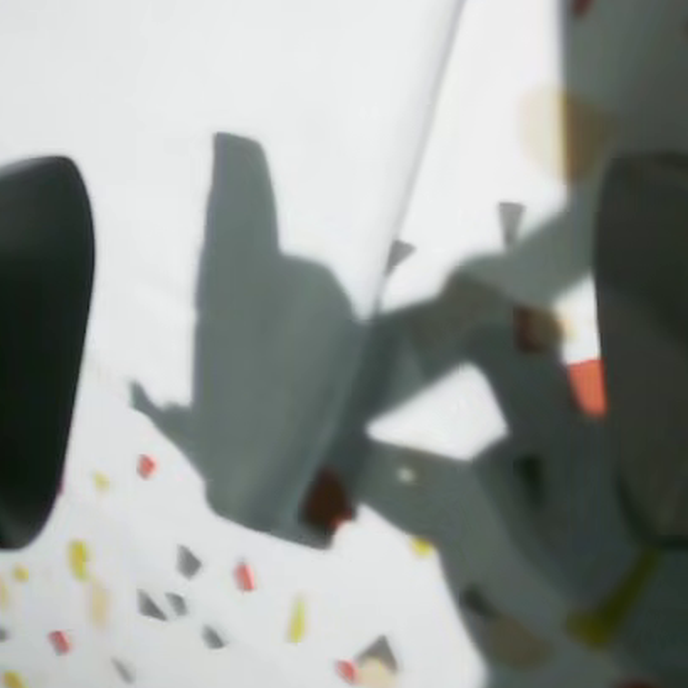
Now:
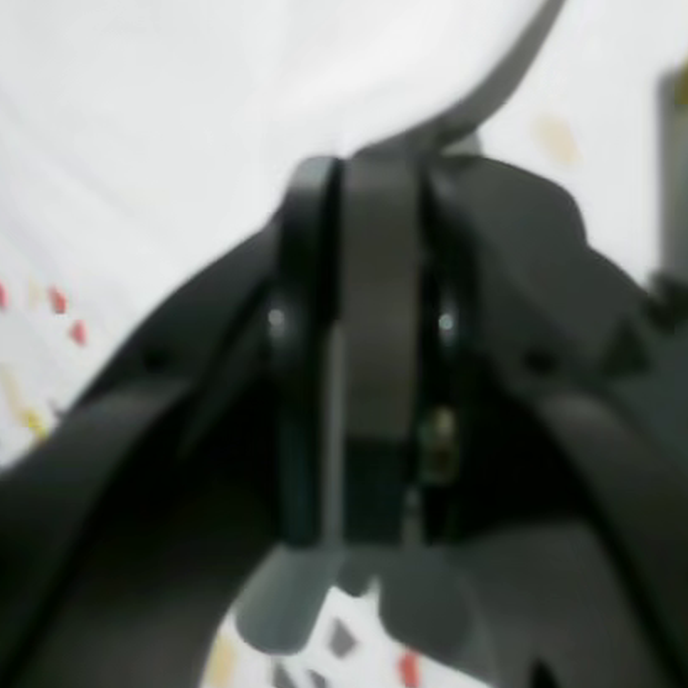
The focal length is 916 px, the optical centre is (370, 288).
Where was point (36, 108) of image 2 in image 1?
out of view
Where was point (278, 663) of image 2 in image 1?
[143, 593]
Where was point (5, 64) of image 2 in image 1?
out of view
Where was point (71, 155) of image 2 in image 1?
out of view
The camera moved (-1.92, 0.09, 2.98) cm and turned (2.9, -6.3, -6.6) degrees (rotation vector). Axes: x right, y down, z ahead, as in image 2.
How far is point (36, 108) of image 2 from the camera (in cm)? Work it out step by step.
Same point in image 1: out of view, so can't triangulate
Depth by eye ~ 19.7 cm
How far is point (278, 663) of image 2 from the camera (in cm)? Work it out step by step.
Same point in image 1: (143, 593)
Lens distortion: small
With the camera's turn undone = (143, 593) rotated by (-2.9, 6.3, 6.6) degrees = (209, 615)
Parallax in x = 209 - 278 = -69 px
Pixels from centre = 209 - 370 = -161 px
Depth = (focal length * move right - pixels from centre * move ahead) / parallax = (916 * (-1.92) - (-161) * 2.98) / (-69) = (-1758.72 - (-479.78)) / (-69) = -1278.94 / (-69) = 18.5 cm
